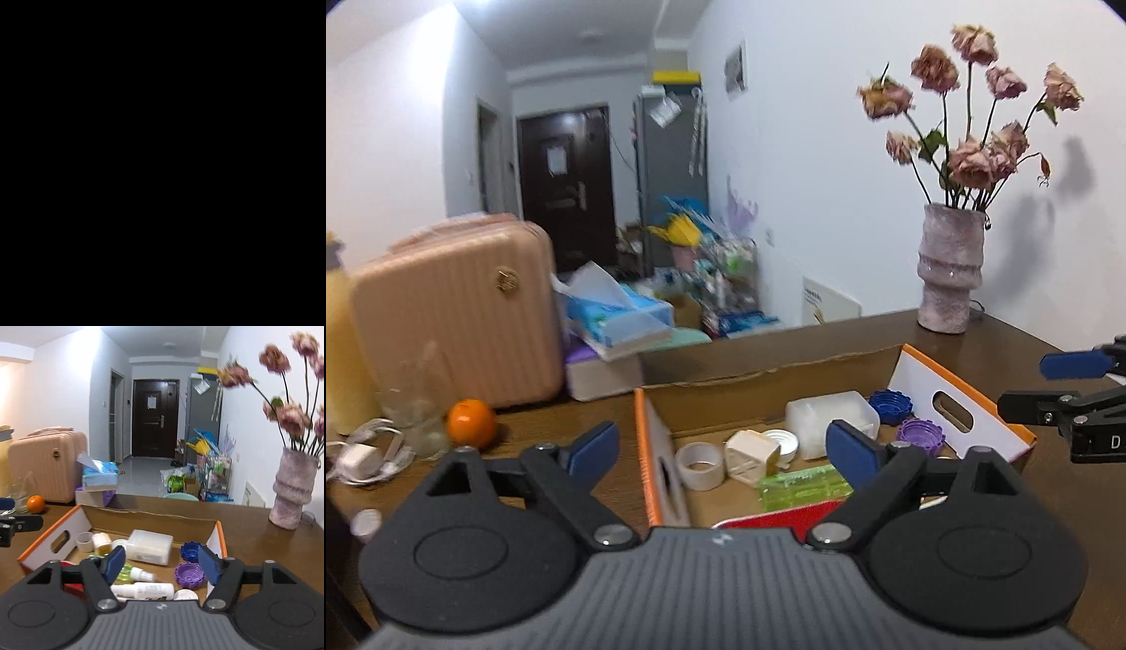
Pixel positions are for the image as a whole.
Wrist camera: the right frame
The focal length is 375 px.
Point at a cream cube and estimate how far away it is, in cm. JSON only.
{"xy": [751, 457], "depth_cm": 31.2}
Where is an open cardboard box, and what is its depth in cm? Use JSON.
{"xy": [778, 374], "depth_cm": 39.7}
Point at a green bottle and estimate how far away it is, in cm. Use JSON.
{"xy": [804, 486], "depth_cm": 28.9}
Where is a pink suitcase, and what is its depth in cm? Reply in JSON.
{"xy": [456, 325], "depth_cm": 37.0}
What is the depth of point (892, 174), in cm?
99.6
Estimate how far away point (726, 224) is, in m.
2.55
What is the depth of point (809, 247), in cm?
156.2
